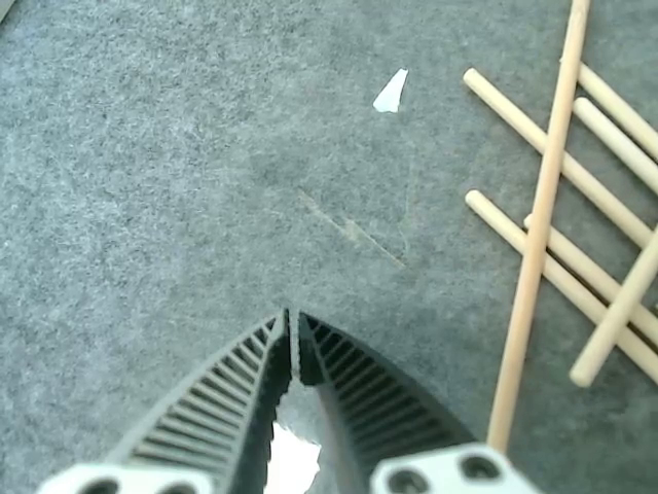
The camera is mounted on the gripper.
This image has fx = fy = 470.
Please compute the straight-line distance between the spot at pixel <653, 306> and the small white scrap at <392, 93>. (Unit: meters)
Answer: 0.097 m
Is the small white scrap at <392, 93> more distant from the camera than 0.31 m?
Answer: No
how much farther is the spot at pixel <63, 346> compared to the spot at pixel <653, 306>
(Unit: meters)
Answer: 0.022 m
What is the distance between the camera and the spot at pixel <454, 219> in meters?
Answer: 0.143 m
I want to know how far the spot at pixel <114, 360> is from the camera. (Unit: meters)
Answer: 0.150 m
Please report the distance between the lens and the spot at pixel <522, 336>. (Unit: meters)
Answer: 0.133 m
Where along the depth axis is the spot at pixel <181, 261>, counting from the camera in meters?
Answer: 0.152 m
